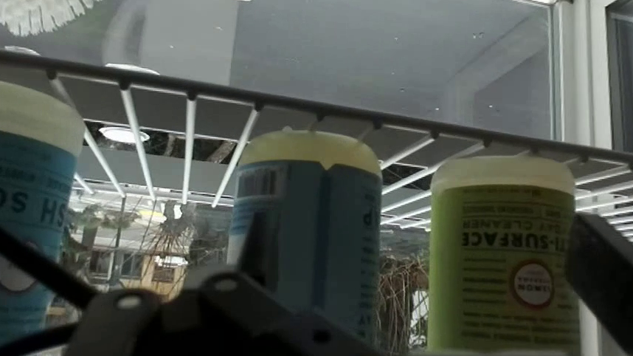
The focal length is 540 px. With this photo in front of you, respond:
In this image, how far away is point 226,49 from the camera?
2.182ft

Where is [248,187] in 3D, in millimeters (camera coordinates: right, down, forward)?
(-29, 4, 230)

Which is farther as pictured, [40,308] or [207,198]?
[207,198]

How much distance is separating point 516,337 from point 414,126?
0.318ft

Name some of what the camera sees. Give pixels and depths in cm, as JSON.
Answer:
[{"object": "green multi-surface cleaner bottle", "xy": [501, 258], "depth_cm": 23.3}, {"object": "blue bottle", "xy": [314, 235], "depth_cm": 21.7}]

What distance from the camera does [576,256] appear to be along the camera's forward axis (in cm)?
15.5

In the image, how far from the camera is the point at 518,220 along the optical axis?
0.770 ft

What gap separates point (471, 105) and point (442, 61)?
3.19 inches

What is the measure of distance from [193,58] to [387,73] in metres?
0.25

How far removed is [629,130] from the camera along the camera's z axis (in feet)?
1.94

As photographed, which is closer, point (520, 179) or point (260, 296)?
point (260, 296)

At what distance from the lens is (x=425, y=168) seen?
0.948ft

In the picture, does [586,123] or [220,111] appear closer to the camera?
[220,111]

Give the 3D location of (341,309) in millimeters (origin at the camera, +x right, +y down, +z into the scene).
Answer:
(10, 52, 214)

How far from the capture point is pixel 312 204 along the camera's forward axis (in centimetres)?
21.9

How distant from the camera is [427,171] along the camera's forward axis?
290mm

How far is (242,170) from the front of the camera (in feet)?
0.78

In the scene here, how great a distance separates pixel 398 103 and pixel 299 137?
528 mm
